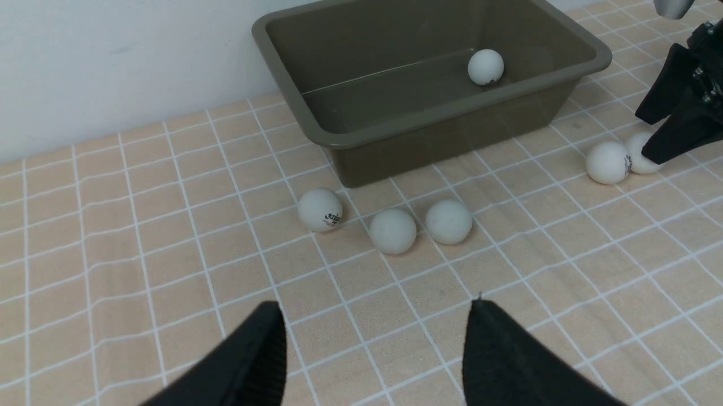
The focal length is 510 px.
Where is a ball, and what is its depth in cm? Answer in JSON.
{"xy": [448, 220], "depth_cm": 42.7}
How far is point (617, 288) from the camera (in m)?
0.420
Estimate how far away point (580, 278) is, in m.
0.428
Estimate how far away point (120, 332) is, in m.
0.400
